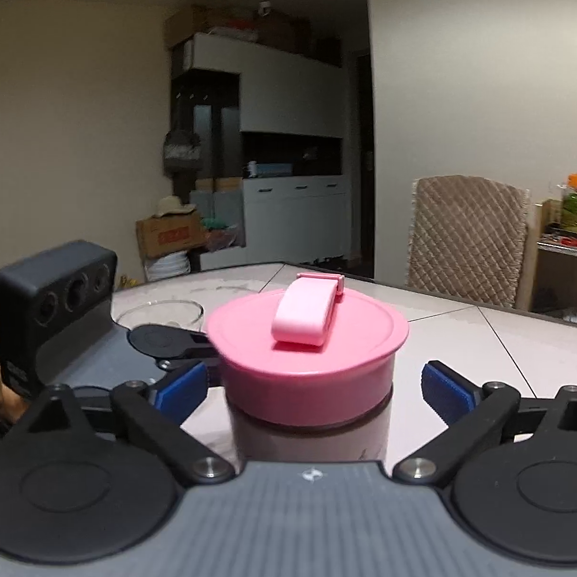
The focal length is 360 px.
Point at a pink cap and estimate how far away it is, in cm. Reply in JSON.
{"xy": [308, 354], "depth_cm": 13.2}
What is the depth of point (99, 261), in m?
0.18
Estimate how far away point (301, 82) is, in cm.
256.3
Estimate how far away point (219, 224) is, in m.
2.44
